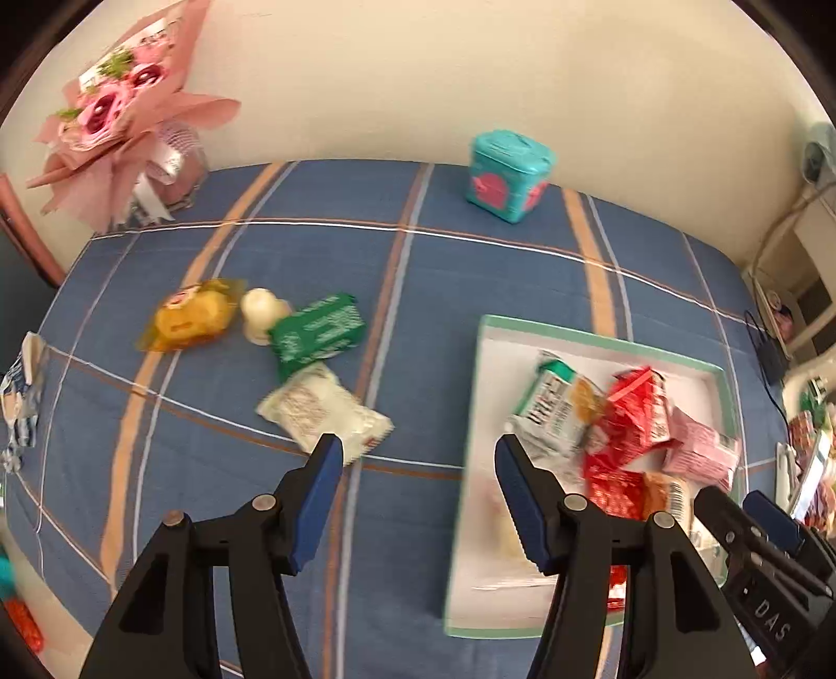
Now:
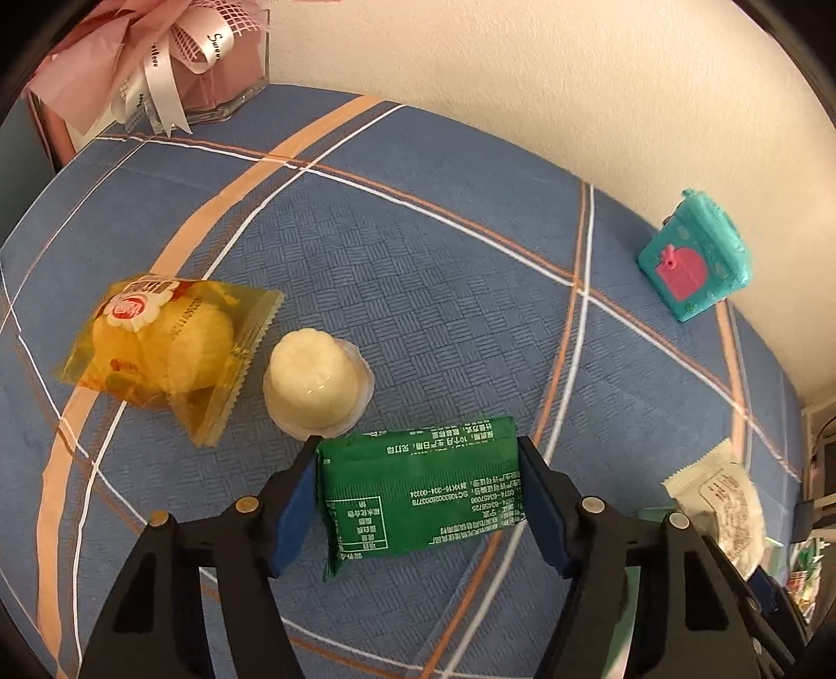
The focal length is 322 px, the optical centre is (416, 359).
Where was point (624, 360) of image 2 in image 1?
[443, 257]
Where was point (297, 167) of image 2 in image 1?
[242, 223]
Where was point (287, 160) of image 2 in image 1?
[236, 220]
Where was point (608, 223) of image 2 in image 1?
[441, 183]
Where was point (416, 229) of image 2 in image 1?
[307, 233]
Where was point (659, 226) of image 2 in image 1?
hidden
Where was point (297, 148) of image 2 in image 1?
[240, 212]
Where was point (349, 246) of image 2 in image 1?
[275, 253]
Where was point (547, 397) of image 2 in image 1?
[385, 287]
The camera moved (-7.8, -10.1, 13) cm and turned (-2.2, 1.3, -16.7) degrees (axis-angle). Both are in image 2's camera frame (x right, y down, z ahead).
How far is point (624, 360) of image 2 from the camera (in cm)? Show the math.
In image 1: (443, 257)
Lens distortion: too large to triangulate
Depth by eye ≈ 16.8 cm
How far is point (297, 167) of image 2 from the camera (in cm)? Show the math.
In image 1: (242, 223)
Lens distortion: too large to triangulate
Depth by eye ≈ 18.2 cm
